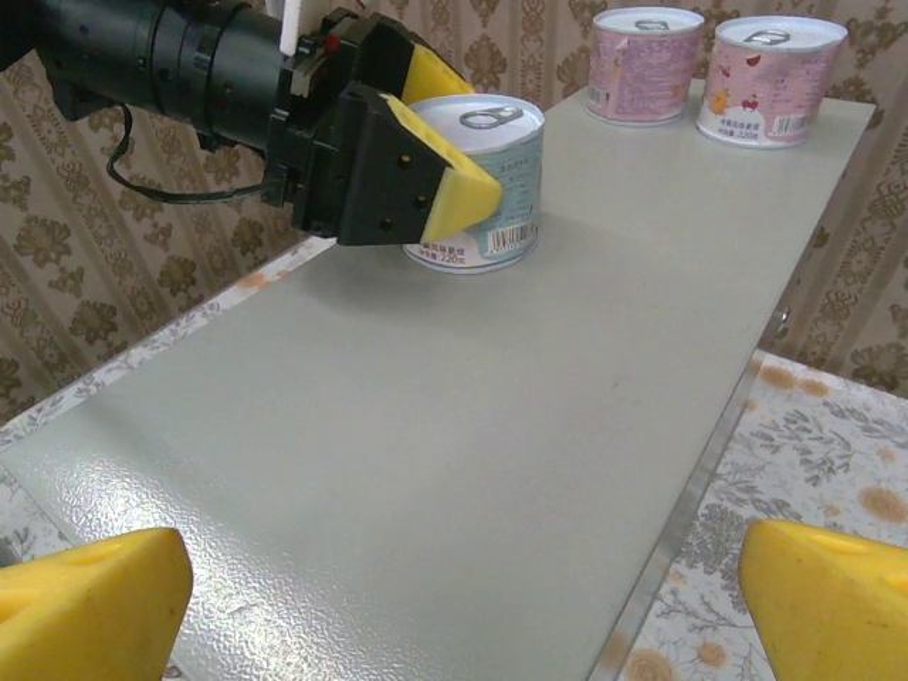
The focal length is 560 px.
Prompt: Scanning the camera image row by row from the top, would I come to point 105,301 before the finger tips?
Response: yes

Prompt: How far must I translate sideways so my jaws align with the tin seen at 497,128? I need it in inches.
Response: 0.7 right

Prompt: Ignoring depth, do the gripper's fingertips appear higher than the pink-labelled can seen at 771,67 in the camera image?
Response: no

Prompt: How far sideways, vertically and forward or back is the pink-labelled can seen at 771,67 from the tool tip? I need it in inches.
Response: 7.5 right, 3.2 up, 11.7 forward

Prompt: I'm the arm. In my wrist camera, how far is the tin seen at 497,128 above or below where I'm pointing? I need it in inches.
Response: 2.1 up

